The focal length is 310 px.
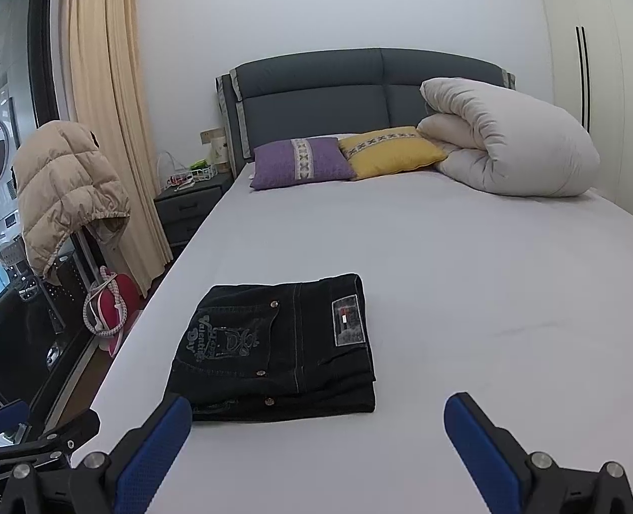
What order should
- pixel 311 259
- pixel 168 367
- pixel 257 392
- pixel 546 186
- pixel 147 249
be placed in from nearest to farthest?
pixel 257 392 → pixel 168 367 → pixel 311 259 → pixel 546 186 → pixel 147 249

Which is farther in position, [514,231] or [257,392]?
[514,231]

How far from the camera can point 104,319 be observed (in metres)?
1.160

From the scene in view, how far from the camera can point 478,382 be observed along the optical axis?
0.327 meters

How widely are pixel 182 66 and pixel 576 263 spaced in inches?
89.61

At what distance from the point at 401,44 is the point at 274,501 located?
2410 mm

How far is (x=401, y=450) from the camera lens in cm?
26.5

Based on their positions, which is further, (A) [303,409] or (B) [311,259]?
(B) [311,259]

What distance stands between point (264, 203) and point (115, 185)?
71.5 centimetres

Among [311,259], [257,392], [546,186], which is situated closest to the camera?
[257,392]

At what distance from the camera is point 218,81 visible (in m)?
1.720

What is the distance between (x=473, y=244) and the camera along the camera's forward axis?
0.653 m

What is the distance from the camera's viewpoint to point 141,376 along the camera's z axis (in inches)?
15.42

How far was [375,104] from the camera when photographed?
188.8 centimetres

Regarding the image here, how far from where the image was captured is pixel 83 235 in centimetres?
112.7

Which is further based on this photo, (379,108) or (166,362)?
(379,108)

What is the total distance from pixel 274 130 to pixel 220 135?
37.0 centimetres

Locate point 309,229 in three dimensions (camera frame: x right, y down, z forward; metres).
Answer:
(-0.017, -0.072, 0.807)

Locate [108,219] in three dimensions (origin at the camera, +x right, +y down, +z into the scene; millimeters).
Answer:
(-917, -202, 1152)

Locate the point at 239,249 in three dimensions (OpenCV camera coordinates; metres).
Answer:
(-0.188, -0.021, 0.747)

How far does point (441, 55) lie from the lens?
177.2cm

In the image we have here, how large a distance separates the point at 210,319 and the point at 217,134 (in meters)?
1.829

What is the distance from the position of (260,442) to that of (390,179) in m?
1.117
